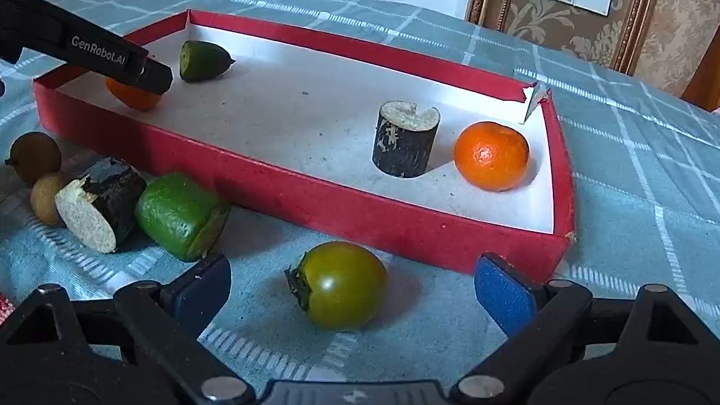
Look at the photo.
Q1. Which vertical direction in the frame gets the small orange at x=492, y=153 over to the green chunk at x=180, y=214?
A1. Down.

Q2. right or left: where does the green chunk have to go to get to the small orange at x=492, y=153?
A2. Right.

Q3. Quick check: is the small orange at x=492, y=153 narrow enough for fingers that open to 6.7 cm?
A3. Yes.

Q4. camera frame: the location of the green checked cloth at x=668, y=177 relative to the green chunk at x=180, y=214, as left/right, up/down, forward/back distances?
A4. Right: 34.4 cm / up: 0.3 cm / forward: 15.2 cm.

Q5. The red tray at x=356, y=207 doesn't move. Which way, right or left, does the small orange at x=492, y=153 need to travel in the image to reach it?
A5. Left.

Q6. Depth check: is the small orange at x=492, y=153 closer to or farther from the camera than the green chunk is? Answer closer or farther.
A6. Farther.

